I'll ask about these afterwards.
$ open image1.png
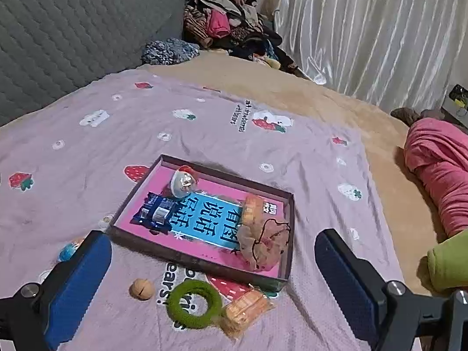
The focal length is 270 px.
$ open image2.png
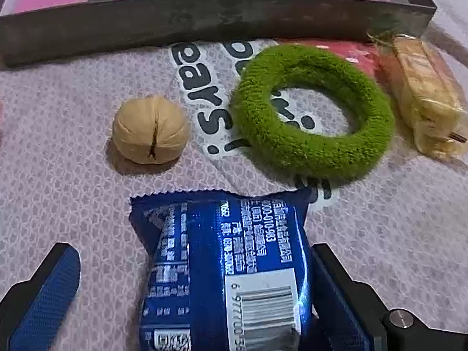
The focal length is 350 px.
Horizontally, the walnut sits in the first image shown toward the left.
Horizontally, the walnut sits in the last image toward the left.
